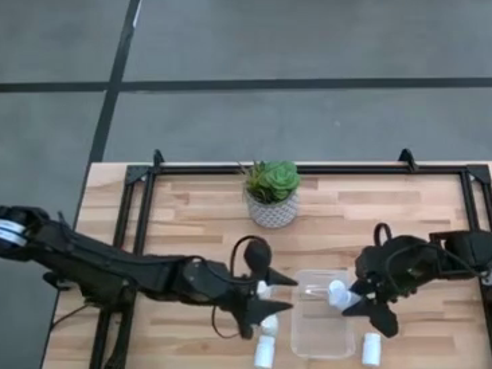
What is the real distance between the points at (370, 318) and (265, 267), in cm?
20.3
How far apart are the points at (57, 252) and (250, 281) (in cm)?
32.2
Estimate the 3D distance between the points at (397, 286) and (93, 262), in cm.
51.6
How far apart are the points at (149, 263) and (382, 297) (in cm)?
41.6
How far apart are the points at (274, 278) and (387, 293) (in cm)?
20.8
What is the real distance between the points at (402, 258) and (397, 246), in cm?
2.3
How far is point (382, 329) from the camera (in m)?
0.738
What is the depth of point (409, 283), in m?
0.756
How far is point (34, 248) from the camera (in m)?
0.671
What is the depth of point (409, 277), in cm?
75.4
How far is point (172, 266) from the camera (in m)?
0.752
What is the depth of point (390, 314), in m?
0.750
